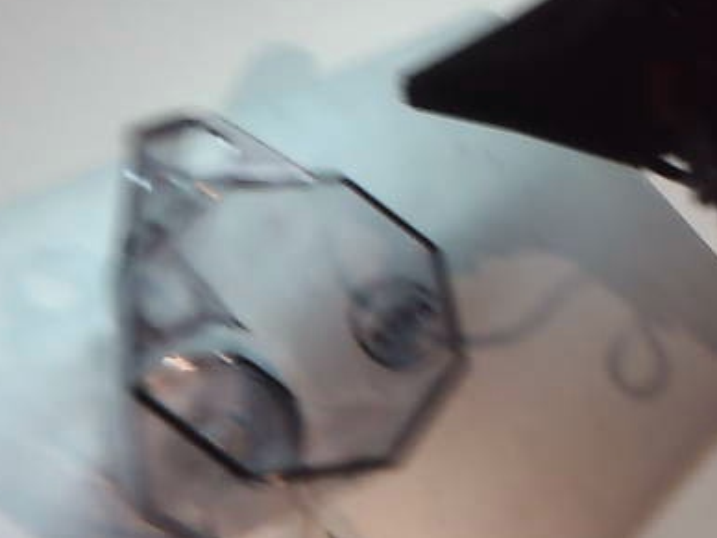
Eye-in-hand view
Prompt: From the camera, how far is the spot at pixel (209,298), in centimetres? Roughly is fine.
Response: Close to 30 cm.

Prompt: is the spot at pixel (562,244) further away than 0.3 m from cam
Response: Yep

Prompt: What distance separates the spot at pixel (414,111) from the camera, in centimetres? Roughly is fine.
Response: Looks like 37 cm.

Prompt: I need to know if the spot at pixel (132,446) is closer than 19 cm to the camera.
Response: Nope

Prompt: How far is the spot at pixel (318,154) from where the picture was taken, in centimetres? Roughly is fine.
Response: I'd estimate 35 cm.

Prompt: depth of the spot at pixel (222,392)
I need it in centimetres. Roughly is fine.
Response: Roughly 28 cm.

